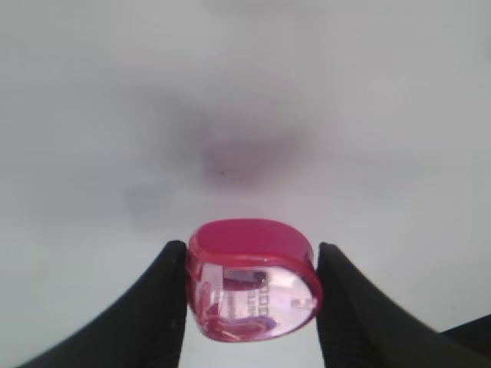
1. width of the pink pencil sharpener? (in centimetres)
3.5 cm
2. What depth would a depth sensor at the camera report for the pink pencil sharpener? (in centimetres)
9.8 cm
